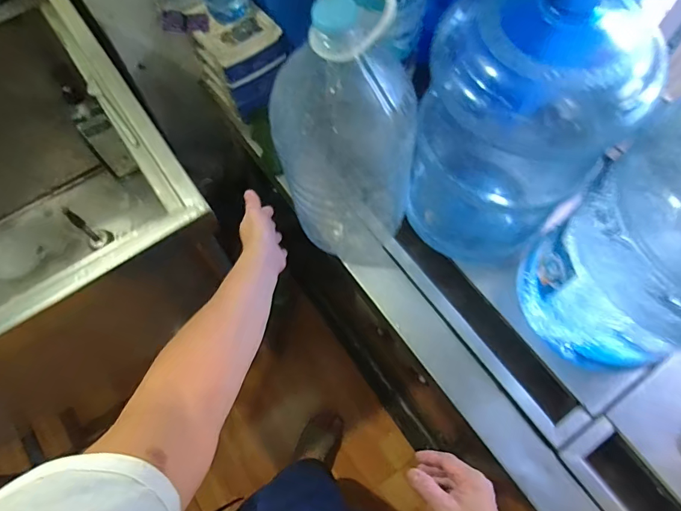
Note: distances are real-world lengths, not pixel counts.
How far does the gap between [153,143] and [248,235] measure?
19.6cm

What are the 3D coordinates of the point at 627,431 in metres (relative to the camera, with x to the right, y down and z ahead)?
(0.461, 0.285, 0.659)

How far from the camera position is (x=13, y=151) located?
1.127 metres

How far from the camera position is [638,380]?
2.246 feet

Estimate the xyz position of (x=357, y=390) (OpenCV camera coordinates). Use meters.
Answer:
(0.057, 0.449, 1.358)

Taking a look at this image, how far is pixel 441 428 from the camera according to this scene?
1.239 m

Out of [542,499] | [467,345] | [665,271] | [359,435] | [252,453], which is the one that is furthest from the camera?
[359,435]

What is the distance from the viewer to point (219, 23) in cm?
85.6

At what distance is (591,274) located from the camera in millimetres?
535

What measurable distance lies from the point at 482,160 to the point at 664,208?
0.300 meters

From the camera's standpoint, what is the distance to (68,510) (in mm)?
198

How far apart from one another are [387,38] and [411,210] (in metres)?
0.314

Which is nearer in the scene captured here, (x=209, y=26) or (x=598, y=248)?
(x=598, y=248)

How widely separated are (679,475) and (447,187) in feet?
1.912

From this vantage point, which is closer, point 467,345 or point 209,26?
point 467,345

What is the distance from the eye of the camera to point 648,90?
472 millimetres

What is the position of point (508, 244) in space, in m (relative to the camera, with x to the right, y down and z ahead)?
(0.306, -0.017, 0.770)

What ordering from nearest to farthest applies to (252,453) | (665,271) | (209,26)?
(665,271) < (209,26) < (252,453)

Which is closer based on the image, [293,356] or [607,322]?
[607,322]

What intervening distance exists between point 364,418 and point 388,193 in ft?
2.818

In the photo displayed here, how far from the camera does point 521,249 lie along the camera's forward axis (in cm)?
76.0

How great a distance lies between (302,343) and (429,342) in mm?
665

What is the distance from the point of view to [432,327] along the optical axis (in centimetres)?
76.3
